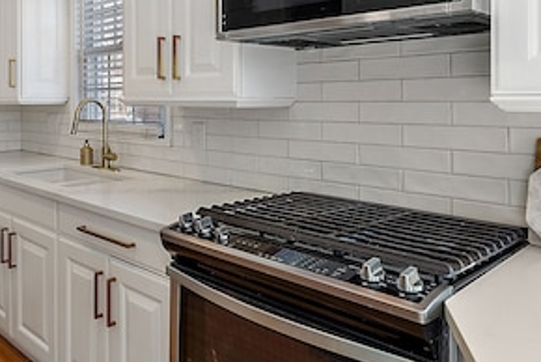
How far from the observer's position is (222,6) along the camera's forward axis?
1726 mm

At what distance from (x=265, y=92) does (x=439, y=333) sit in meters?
1.08

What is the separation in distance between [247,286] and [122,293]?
0.70 meters

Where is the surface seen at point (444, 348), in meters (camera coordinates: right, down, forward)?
(0.32, 0.31, 1.17)

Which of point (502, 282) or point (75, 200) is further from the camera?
point (75, 200)

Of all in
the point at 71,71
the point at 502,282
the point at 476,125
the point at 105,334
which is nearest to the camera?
the point at 502,282

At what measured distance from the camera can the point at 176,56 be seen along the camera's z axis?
2.02 metres

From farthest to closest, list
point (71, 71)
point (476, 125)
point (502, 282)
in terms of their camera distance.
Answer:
point (71, 71)
point (476, 125)
point (502, 282)

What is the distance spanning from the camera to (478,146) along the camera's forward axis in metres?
1.73

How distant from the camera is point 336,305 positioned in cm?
125

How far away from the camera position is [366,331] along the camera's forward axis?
1.23m

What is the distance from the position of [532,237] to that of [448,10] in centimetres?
69

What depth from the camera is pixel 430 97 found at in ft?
5.89

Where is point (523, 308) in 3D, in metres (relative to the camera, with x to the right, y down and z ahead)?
(0.46, 0.23, 1.16)

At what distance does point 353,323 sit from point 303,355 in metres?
0.18

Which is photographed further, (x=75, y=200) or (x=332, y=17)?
(x=75, y=200)

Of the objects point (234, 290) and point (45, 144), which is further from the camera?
point (45, 144)

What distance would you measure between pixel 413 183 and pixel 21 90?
240cm

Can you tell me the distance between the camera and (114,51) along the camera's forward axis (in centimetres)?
305

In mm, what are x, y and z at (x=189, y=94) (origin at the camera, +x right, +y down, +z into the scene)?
(-316, -336, 2022)

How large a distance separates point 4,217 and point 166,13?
143cm

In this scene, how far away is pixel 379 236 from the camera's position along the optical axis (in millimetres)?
1514

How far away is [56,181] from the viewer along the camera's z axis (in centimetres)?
279
